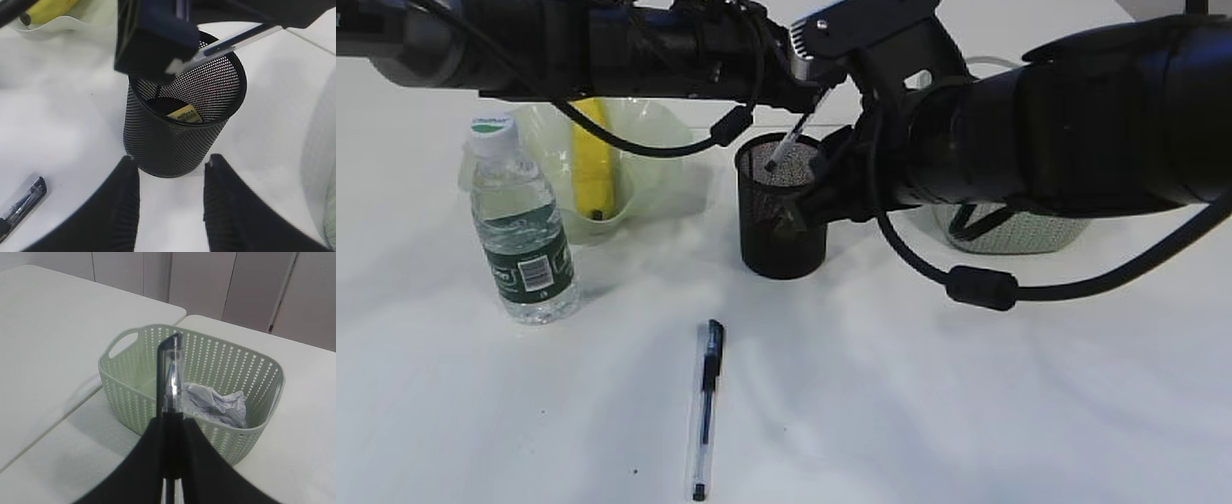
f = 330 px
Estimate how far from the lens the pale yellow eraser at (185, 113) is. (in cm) 30.7 cm
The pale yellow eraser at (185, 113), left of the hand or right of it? right
